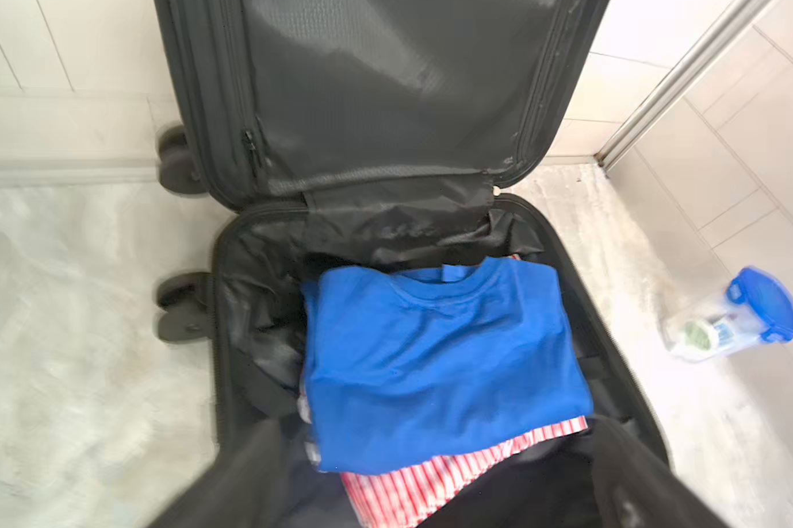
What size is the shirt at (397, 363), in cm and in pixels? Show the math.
True span ≈ 26.7 cm
Edge pixels: (304, 381), (569, 332)
Apparent span = √((569 - 304)² + (381 - 332)²) = 269 px
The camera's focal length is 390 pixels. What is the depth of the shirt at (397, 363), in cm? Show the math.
Distance from the camera = focal length × true span / apparent span = 390 × 26.7 / 269 = 38.7 cm
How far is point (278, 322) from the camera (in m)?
0.365
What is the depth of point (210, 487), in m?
0.070
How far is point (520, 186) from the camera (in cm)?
66.9
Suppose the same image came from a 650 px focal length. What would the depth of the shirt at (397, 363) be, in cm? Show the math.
Distance from the camera = focal length × true span / apparent span = 650 × 26.7 / 269 = 64.5 cm
